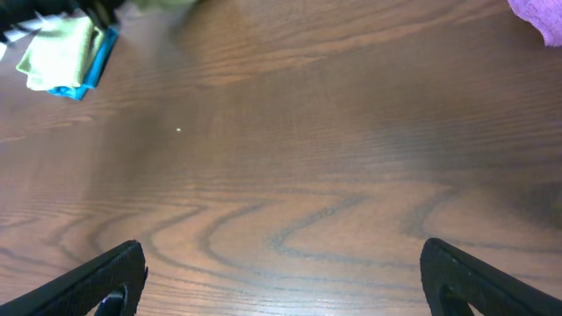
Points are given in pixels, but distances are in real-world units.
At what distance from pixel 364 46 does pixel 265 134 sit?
161 millimetres

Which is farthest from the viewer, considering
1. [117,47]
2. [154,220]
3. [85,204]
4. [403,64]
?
[117,47]

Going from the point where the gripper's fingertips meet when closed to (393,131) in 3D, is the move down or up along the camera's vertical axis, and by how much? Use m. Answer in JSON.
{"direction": "up", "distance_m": 0.062}

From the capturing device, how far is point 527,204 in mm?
235

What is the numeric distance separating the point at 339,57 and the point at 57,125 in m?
0.579

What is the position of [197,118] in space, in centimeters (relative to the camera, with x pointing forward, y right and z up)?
(42.2, -12.1, 5.7)

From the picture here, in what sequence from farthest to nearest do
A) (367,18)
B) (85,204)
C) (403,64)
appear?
(85,204) > (367,18) > (403,64)

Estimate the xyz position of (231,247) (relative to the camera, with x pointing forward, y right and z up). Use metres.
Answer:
(0.334, -0.055, -0.107)

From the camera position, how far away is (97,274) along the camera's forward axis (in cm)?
7.5

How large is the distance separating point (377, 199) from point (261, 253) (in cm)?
13.8

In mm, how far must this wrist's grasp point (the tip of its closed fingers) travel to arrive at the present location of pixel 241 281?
248

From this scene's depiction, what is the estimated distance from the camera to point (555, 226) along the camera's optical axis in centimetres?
22.4

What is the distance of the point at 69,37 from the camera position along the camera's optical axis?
1.756 ft

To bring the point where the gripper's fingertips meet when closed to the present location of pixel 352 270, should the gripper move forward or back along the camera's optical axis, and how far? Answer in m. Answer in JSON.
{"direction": "forward", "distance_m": 0.179}

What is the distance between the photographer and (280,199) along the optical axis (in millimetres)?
327

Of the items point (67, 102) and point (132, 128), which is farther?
point (67, 102)

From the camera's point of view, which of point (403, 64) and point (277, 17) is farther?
point (277, 17)

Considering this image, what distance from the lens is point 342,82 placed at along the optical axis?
1.119 feet

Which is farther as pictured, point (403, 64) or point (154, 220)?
point (154, 220)

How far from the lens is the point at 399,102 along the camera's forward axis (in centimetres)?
30.5

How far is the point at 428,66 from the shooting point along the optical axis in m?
0.305

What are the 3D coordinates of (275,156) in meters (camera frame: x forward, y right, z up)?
(0.348, -0.004, 0.000)

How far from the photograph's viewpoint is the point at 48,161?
0.550 m

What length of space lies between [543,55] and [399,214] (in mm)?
200

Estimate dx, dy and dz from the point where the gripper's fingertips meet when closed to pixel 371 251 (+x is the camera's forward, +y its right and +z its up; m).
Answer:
(0.177, 0.089, -0.056)

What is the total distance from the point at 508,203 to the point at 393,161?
0.326ft

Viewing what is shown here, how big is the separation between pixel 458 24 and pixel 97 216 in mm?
554
